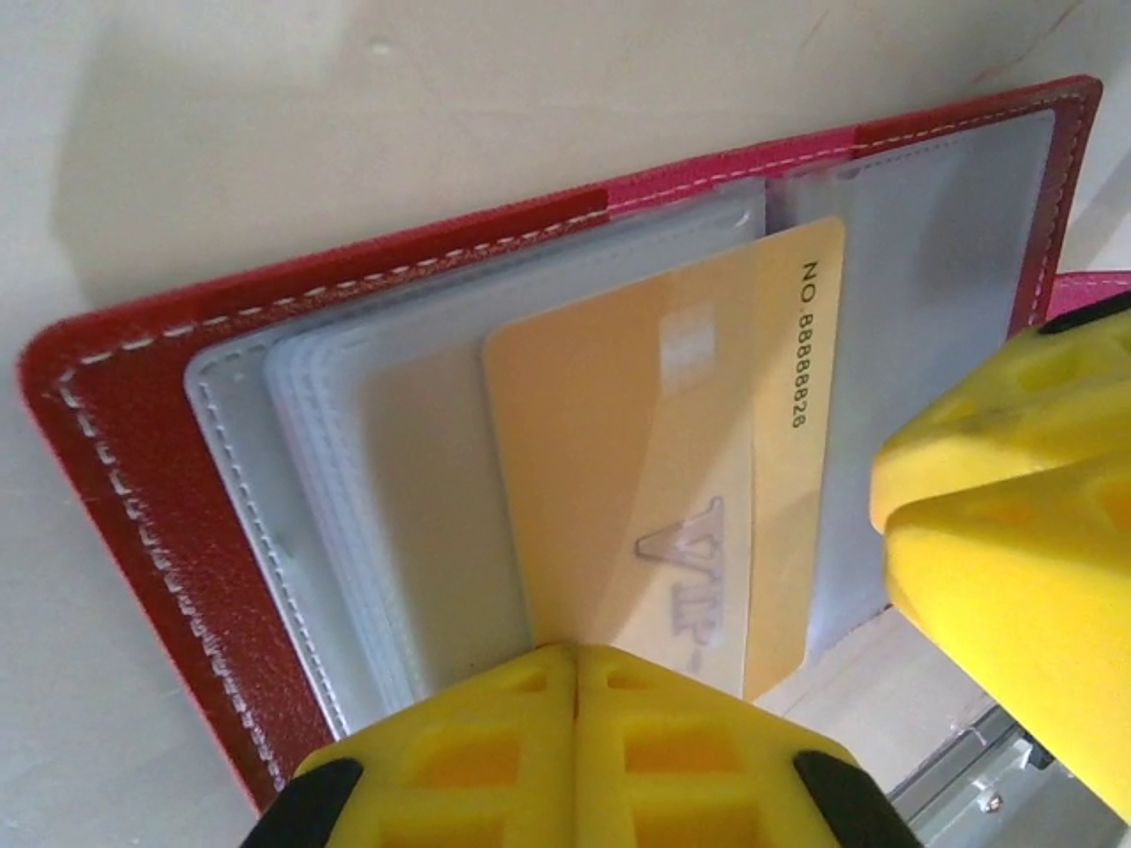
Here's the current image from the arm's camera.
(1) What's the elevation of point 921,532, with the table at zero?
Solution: 3 cm
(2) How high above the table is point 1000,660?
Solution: 5 cm
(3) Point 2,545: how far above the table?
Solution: 0 cm
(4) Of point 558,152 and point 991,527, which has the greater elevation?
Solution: point 991,527
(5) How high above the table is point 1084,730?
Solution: 6 cm
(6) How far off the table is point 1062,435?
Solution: 4 cm
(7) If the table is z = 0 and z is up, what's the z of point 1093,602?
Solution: 5 cm
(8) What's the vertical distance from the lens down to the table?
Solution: 7 cm
